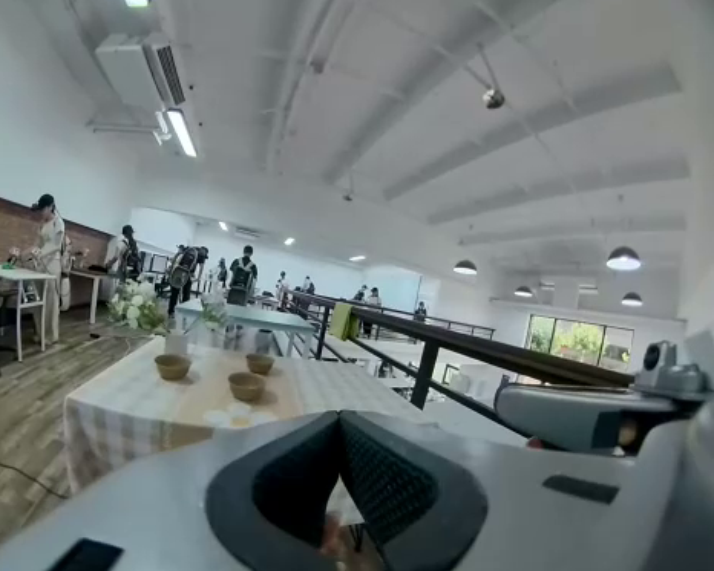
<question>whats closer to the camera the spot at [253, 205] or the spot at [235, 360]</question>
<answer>the spot at [235, 360]</answer>
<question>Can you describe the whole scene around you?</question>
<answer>You are in a bright, white-walled indoor space with a high ceiling, beside a dark railing that overlooks a lower area. In front of you is a table with a cloth and some tableware on it. Several people are standing at or near other tables in the background.</answer>
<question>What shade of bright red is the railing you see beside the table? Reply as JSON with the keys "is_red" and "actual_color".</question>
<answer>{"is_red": false, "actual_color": "dark brown or black"}</answer>
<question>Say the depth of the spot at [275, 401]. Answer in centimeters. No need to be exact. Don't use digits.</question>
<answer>fifty-seven centimetres</answer>
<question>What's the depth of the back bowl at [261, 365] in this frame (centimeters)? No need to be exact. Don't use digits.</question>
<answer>seventy-two centimetres</answer>
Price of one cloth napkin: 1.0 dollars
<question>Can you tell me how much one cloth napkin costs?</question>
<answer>One cloth napkin costs 1.0 dollars.</answer>
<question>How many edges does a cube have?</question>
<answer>Twelve edges</answer>
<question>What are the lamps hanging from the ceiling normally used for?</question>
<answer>Lighting the room</answer>
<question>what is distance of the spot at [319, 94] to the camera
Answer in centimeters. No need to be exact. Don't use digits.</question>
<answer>two hundred forty-three centimetres</answer>
